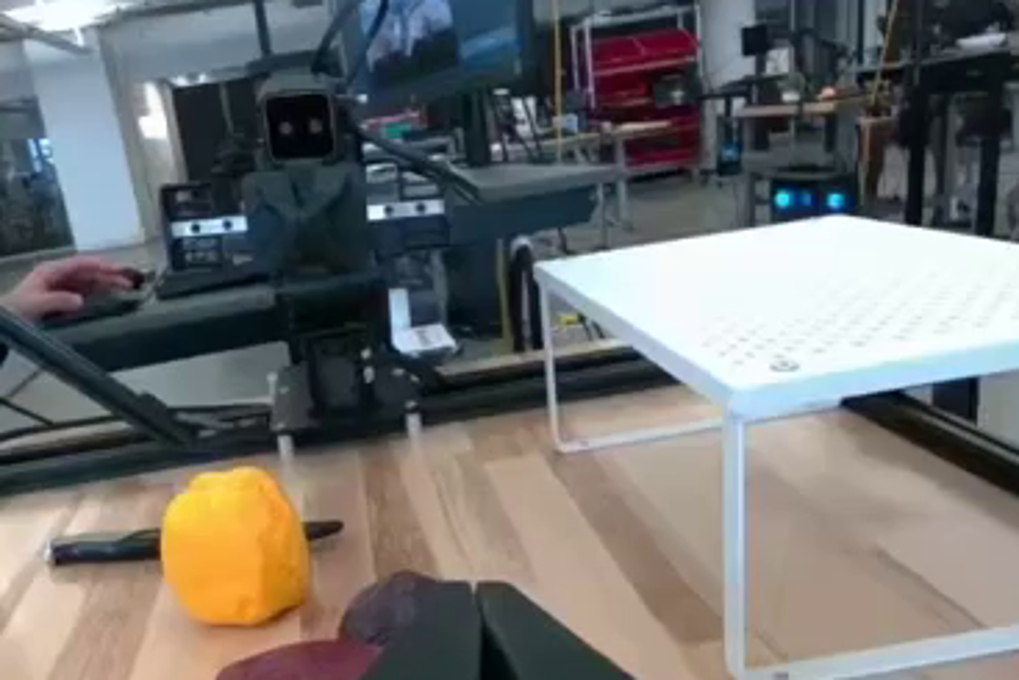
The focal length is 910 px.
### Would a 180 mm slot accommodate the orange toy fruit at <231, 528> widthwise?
yes

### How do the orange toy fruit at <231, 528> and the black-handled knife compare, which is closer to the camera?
the orange toy fruit

